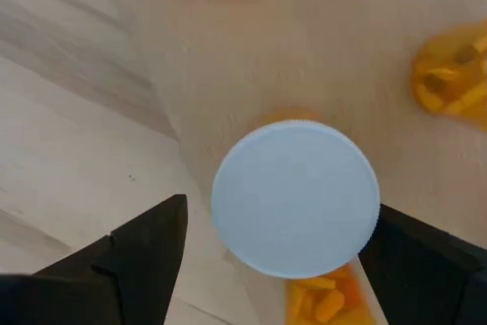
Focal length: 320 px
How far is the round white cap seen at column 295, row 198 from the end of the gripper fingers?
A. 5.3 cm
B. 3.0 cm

B

